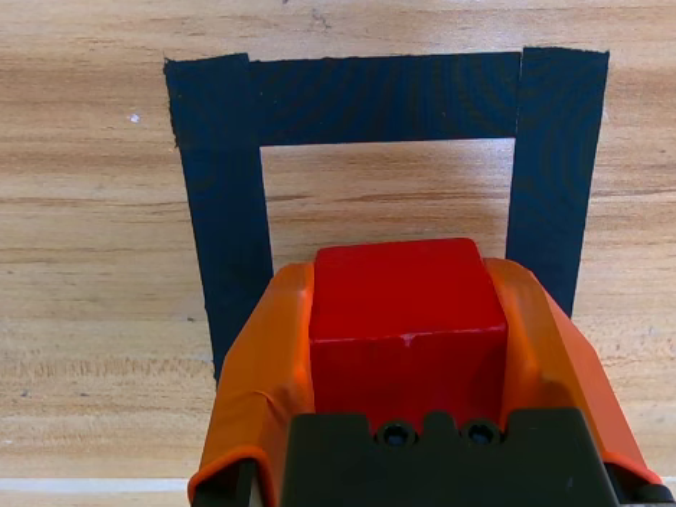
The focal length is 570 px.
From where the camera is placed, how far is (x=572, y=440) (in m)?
0.073

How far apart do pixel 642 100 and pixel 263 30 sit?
90mm

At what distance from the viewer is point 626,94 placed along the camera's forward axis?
12.9 centimetres

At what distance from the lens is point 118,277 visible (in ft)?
0.517

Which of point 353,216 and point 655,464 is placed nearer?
point 353,216

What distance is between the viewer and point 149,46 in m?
0.132

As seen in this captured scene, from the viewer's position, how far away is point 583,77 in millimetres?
128

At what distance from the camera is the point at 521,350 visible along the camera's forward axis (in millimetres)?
102

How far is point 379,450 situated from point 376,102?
86 millimetres

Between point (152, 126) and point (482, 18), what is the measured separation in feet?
0.268

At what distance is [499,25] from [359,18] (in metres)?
0.031

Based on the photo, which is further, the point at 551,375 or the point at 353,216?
the point at 353,216

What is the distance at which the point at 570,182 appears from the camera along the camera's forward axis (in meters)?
0.138

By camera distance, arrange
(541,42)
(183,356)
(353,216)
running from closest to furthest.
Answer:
(541,42), (353,216), (183,356)

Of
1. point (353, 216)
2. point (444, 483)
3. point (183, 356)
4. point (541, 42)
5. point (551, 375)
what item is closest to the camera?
point (444, 483)

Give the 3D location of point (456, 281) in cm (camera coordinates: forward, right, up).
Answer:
(12.1, 2.6, -0.6)

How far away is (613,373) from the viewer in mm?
161

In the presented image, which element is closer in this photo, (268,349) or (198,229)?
(268,349)

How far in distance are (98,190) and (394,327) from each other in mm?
86

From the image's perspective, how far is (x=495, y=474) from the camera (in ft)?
0.226

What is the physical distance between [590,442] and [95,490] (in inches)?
6.83

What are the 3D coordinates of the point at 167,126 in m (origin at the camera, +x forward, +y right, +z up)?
(0.139, -0.041, 0.031)

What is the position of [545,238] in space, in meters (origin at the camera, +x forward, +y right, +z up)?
(0.145, 0.054, 0.004)
